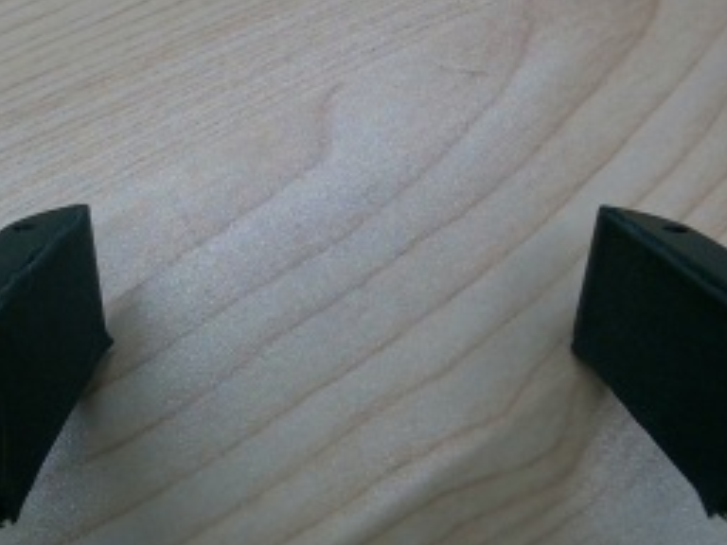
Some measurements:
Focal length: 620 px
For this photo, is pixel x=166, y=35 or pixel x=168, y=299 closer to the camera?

pixel x=168, y=299

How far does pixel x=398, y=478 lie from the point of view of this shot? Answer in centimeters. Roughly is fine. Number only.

10

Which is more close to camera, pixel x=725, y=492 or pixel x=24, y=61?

pixel x=725, y=492

